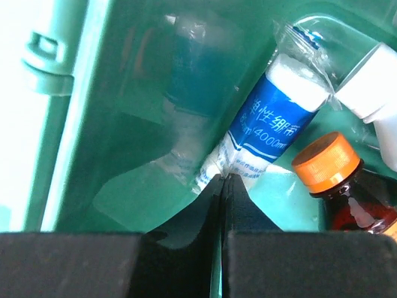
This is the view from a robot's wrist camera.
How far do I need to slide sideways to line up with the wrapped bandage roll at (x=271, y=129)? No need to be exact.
Right: 2 centimeters

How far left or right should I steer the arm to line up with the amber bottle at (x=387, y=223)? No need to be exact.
Right: 7 centimeters

